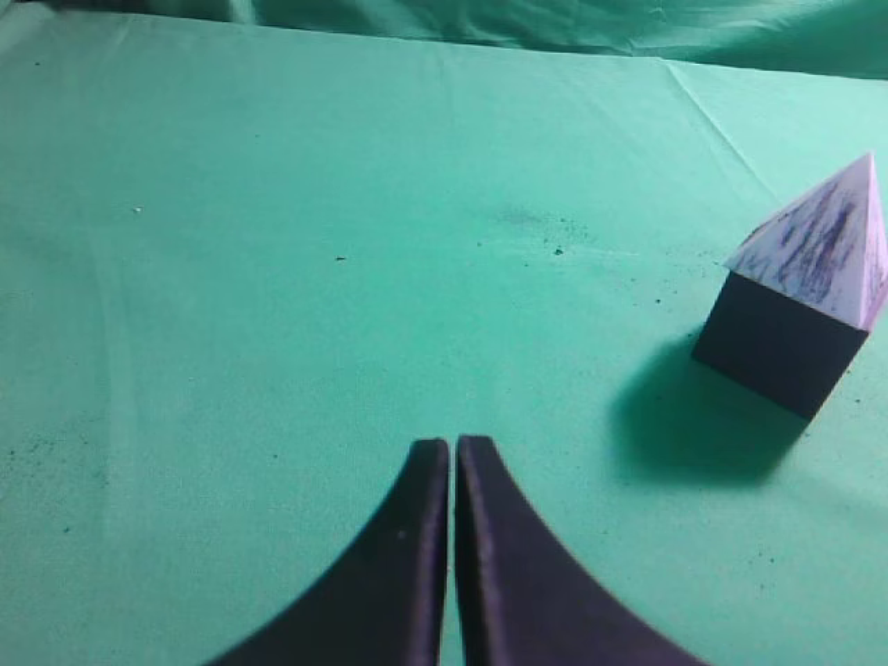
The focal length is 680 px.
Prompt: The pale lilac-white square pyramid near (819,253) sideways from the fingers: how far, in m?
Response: 0.162 meters right.

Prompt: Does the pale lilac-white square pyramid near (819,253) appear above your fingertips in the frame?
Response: Yes.

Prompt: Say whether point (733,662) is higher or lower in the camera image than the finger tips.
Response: Lower.

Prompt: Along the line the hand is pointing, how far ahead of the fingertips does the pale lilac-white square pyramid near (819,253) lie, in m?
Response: 0.193 meters.

